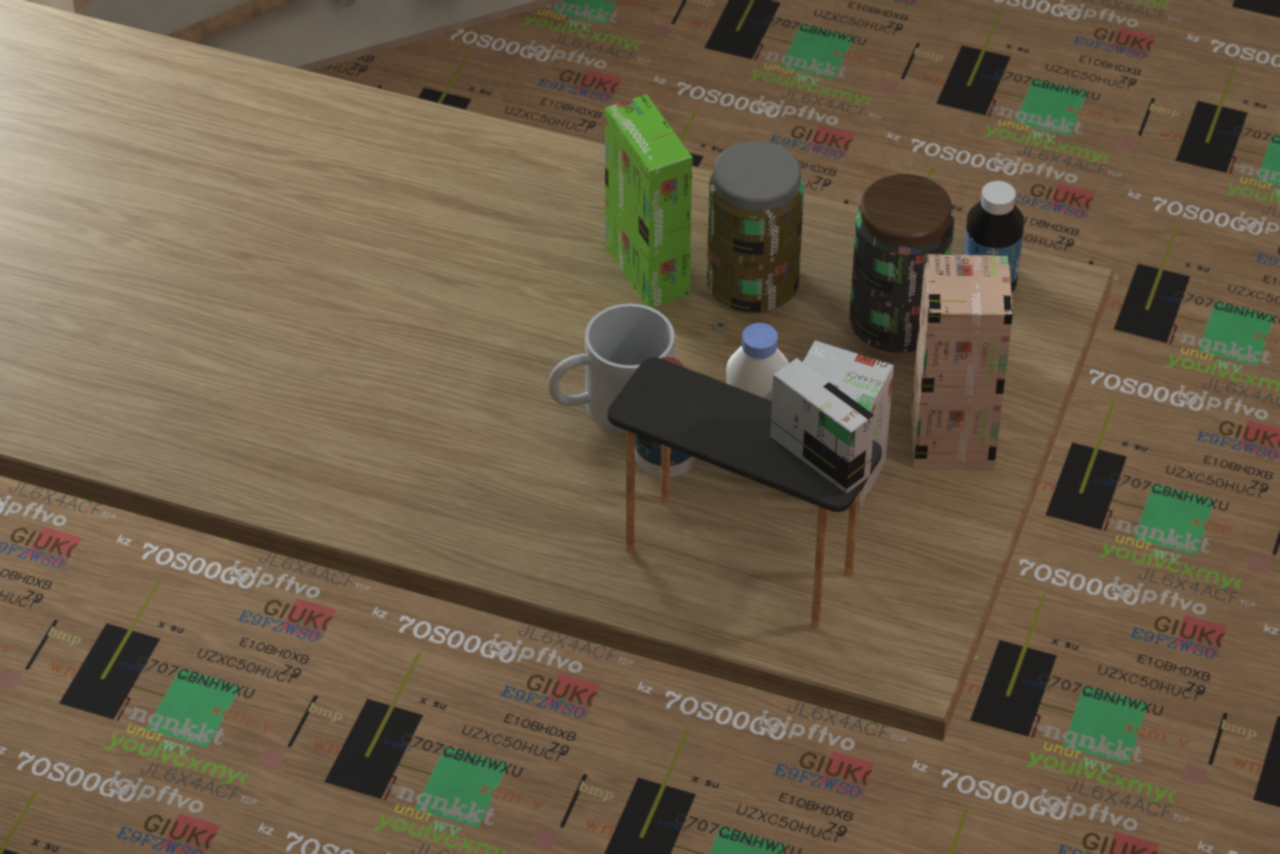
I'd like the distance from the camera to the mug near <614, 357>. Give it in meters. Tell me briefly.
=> 3.09 m, roughly.
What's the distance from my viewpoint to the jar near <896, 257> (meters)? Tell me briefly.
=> That's 3.03 m.
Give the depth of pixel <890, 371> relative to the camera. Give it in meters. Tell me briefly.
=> That's 2.94 m.
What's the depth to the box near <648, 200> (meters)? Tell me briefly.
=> It's roughly 3.06 m from the lens.
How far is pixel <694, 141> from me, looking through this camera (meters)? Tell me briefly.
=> I'd estimate 4.46 m.
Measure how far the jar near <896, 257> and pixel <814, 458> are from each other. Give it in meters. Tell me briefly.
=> My estimate is 0.30 m.
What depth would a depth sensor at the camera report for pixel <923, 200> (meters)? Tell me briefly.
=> Around 3.04 m.
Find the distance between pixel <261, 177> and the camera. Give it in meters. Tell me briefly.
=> Around 3.28 m.
